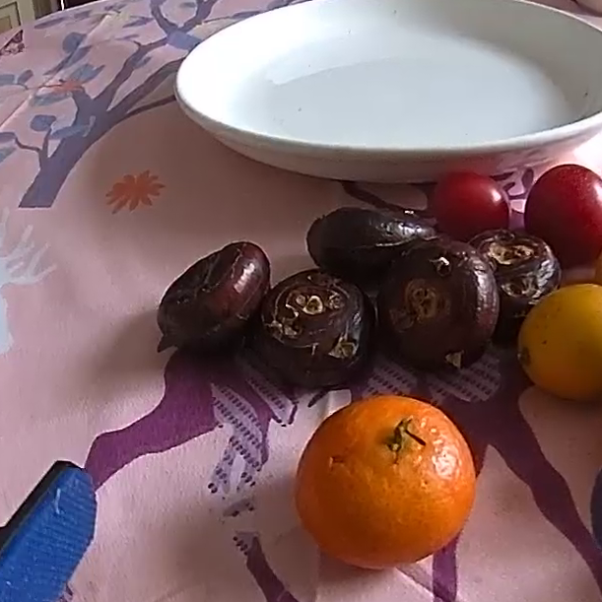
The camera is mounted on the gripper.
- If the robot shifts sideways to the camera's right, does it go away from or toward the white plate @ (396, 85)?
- Toward
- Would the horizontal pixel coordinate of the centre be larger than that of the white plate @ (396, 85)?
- No
